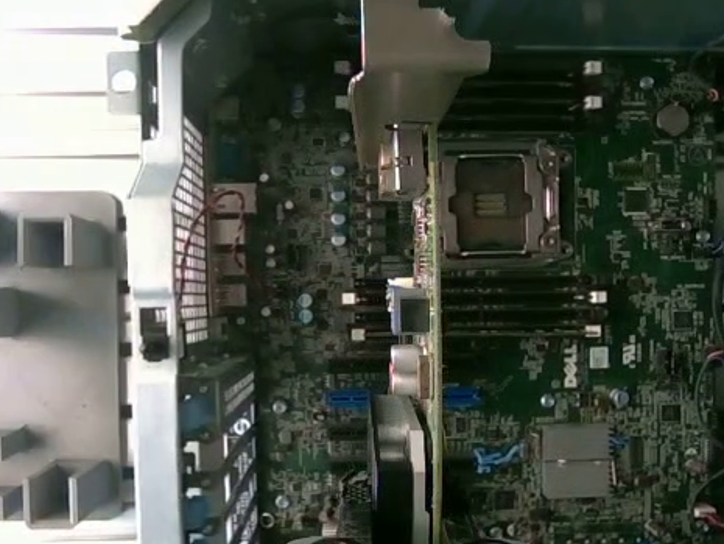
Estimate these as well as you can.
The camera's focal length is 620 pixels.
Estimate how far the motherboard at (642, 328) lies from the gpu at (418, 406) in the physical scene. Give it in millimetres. 274 mm
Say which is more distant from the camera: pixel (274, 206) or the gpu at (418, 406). pixel (274, 206)
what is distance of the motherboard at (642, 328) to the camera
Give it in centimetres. 37.4 cm
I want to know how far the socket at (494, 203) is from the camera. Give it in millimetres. 374 mm
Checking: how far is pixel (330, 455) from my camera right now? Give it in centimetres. 36.9 cm
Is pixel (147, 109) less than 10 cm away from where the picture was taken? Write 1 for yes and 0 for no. 0
